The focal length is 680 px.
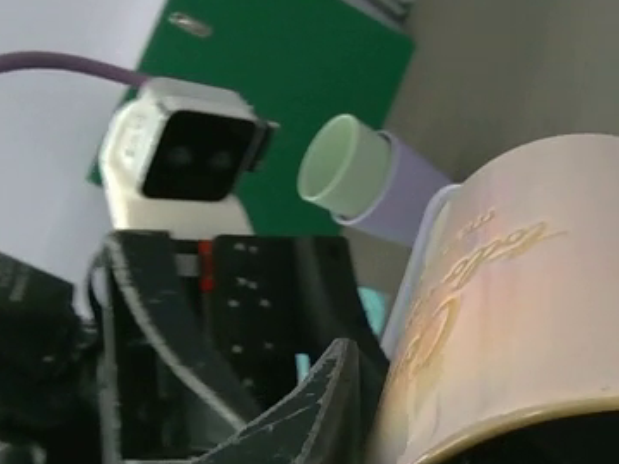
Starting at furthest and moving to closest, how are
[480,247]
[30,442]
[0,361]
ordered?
1. [30,442]
2. [0,361]
3. [480,247]

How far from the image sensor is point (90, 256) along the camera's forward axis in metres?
0.817

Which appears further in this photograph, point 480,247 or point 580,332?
point 480,247

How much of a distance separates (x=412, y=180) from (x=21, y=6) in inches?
18.95

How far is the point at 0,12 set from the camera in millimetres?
762

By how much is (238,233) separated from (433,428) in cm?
20.8

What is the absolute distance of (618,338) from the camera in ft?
0.255

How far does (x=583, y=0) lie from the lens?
0.622m

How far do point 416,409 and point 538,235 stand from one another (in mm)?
38

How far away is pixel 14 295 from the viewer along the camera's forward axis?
11.48 inches

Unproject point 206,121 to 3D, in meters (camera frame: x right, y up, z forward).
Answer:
(-0.038, 0.041, 0.264)

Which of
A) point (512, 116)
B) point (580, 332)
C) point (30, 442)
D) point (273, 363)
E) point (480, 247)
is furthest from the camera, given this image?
point (512, 116)

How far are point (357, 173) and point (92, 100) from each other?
398 millimetres

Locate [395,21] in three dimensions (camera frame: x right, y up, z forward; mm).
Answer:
(120, 290, 936)

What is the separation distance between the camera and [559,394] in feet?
0.245

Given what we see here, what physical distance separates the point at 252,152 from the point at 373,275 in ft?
1.550

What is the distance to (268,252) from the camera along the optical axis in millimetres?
279

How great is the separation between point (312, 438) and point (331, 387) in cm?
2.1

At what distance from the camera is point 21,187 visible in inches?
30.76

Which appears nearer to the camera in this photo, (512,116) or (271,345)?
(271,345)

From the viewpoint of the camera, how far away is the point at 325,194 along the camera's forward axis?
0.548 m

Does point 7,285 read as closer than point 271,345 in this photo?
No

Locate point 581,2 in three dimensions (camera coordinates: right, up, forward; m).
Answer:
(0.260, 0.220, 0.623)
